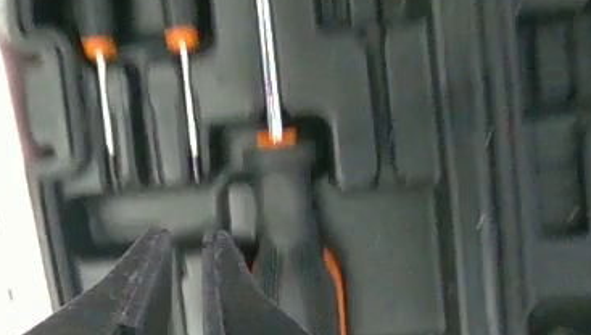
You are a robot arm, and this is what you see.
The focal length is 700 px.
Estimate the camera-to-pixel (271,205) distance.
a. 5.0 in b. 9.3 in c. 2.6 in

b

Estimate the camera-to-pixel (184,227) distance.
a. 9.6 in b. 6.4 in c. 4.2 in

a

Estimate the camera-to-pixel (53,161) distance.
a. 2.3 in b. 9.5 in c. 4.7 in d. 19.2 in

b

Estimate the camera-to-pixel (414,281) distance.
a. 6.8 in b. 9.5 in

b

